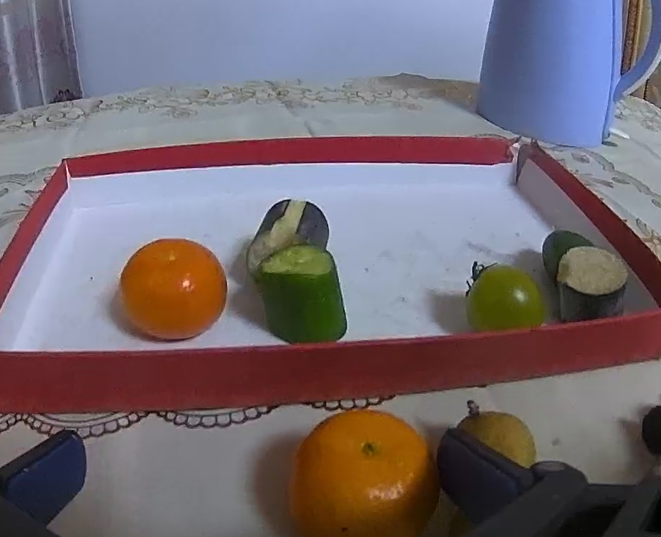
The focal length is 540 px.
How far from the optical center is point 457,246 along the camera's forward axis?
0.304 m

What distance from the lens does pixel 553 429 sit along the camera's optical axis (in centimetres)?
19.2

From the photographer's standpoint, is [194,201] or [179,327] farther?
[194,201]

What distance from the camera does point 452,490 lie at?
0.422 ft

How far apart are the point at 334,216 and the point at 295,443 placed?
0.550ft

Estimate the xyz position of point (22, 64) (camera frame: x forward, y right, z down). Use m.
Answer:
(1.050, -0.710, -0.503)

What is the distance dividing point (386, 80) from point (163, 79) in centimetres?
72.7

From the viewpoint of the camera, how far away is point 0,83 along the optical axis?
99.3 centimetres

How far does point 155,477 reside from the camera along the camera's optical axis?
0.536 ft

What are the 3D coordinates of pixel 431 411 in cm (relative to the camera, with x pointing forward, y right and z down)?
(19.8, 3.9, 5.4)

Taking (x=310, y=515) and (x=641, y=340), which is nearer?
(x=310, y=515)

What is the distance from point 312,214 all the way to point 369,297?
4.8cm

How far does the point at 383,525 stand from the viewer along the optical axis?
0.130m

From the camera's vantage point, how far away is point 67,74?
1.175 metres

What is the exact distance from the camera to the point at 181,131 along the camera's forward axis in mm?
447

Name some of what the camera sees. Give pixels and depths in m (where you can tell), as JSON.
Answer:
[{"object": "green tomato", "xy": [505, 300], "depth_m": 0.218}, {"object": "loose orange", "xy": [364, 482], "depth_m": 0.132}, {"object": "blue kettle", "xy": [558, 38], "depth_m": 0.464}, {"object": "red tray", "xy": [321, 368], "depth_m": 0.183}, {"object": "small yellow fruit", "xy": [497, 436]}]

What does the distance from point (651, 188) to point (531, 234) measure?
21.4 centimetres

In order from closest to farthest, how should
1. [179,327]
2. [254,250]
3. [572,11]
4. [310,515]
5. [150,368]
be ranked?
1. [310,515]
2. [150,368]
3. [179,327]
4. [254,250]
5. [572,11]
